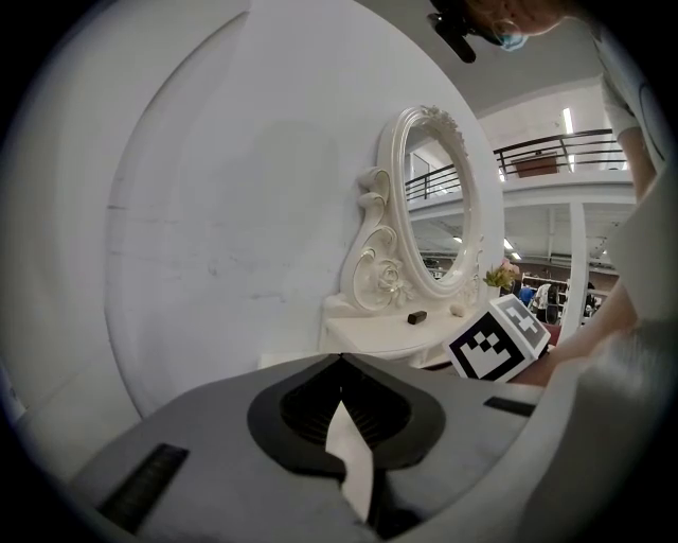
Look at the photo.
What's the z-distance of point <335, 301> from the camera in mm? -> 314 mm
From the camera, how far is point <412, 138> in mm? -> 418 mm
Can you tell me which is farther away, point <421, 267> or point <283, 308>? -> point <421, 267>
Give the 3D distance separating point <335, 301> and point <283, 308>. Give it in mm. -> 103 mm
Depth to point <307, 346>, please. Give it in mm. -> 325 mm
Find the real distance, not the image one, between point <393, 317> and point <421, 267>. Give it in mm. -> 144 mm
What is the distance between point <412, 138> and point <410, 251>, measured point to point in mm? -> 413 mm
How much distance separates the camera from point <393, 317> in mm? -> 365 mm
